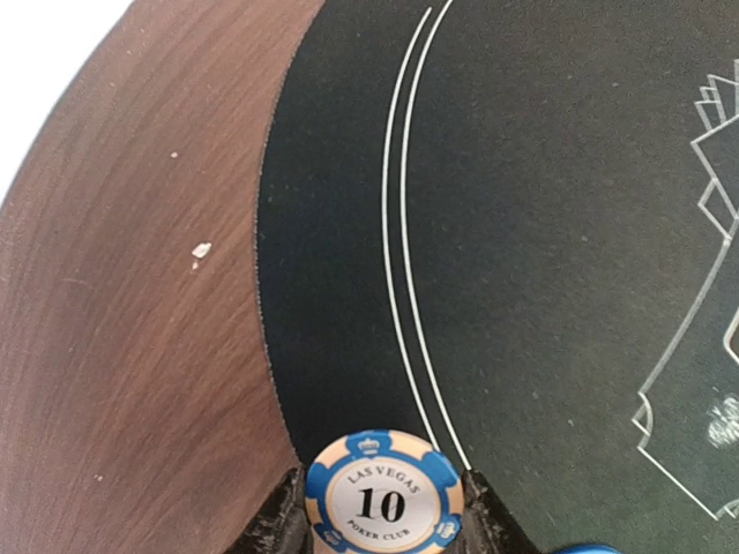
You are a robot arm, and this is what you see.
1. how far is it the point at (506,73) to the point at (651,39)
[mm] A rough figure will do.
around 76 mm
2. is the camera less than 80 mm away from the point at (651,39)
no
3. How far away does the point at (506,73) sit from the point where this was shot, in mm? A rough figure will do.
around 124 mm
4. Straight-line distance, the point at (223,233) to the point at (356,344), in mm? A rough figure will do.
around 66 mm
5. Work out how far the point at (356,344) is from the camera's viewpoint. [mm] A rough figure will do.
around 124 mm
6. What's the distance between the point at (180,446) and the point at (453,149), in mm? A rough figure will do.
around 153 mm
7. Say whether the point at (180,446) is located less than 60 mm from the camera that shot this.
no
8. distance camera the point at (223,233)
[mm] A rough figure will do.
around 138 mm
